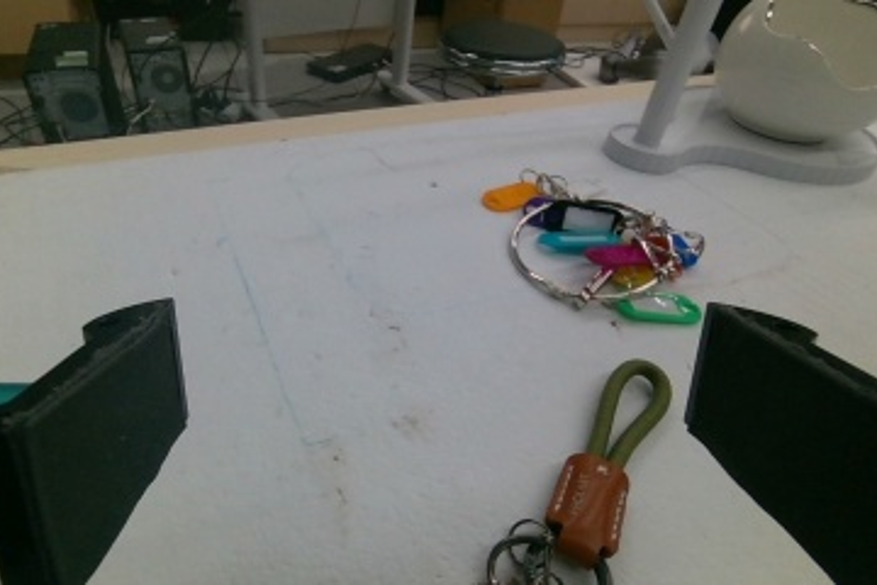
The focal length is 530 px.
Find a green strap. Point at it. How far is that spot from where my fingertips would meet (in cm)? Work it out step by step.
Where the fingertips would meet: pixel (430, 322), depth ~ 11.2 cm
Green strap: pixel (641, 369), depth ~ 23.6 cm
Ahead = object depth - fingertip depth = 23.6 - 11.2 = 12.4 cm
Right of the fingertips ~ 10.7 cm
Down from the fingertips ~ 2.9 cm
Distance = sqrt(ahead**2 + right**2 + down**2) = sqrt(12.4**2 + 10.7**2 + 2.9**2) = 16.6 cm
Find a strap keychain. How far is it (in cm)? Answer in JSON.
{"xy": [578, 530], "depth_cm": 17.2}
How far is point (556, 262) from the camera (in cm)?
30.5
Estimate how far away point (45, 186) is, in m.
0.33
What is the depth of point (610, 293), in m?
0.28
